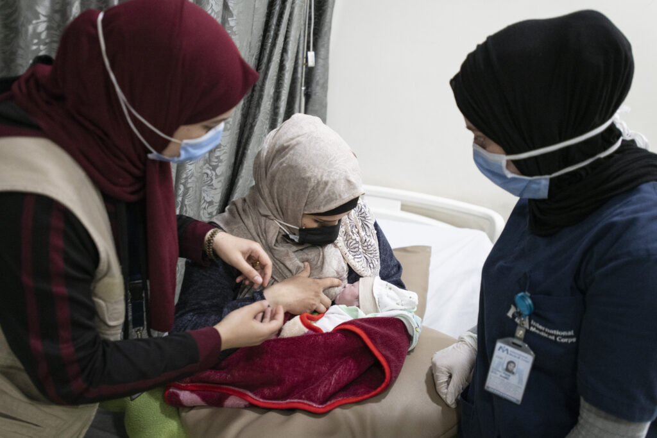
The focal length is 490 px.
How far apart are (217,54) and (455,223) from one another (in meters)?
2.59

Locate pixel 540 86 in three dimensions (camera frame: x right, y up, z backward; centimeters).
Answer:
(44, 27, -100)

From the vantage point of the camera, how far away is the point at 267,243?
1633mm

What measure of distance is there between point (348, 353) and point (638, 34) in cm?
260

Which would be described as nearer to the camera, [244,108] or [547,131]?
[547,131]

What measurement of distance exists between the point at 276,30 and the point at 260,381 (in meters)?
1.65

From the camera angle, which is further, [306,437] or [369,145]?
[369,145]

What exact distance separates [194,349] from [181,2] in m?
0.70

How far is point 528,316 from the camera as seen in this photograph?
1.10 m

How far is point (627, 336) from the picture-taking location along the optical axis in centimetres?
90

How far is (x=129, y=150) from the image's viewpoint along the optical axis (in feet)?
3.18

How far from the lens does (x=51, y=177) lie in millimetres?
833

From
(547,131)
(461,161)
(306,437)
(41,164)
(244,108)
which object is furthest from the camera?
(461,161)

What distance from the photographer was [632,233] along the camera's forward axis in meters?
0.91

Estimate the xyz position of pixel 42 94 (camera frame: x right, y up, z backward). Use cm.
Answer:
(-53, 23, -91)

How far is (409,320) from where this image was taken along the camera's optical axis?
4.99 ft

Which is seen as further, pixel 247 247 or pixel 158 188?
pixel 247 247

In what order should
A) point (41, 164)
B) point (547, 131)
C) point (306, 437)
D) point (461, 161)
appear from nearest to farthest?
point (41, 164) → point (547, 131) → point (306, 437) → point (461, 161)

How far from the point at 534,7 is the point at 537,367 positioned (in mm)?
2425

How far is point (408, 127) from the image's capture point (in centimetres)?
318

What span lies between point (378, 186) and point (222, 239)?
6.79ft

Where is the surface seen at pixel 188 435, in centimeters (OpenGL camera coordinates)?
(-37, -57, -129)

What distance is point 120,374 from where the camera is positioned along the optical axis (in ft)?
3.06
